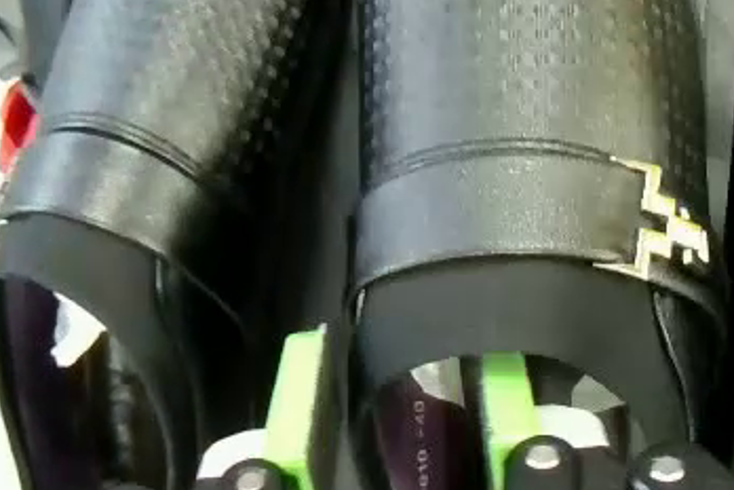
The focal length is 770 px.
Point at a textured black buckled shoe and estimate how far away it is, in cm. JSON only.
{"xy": [532, 212], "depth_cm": 13.6}
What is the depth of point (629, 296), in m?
0.132
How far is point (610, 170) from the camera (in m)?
0.140
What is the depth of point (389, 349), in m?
0.131
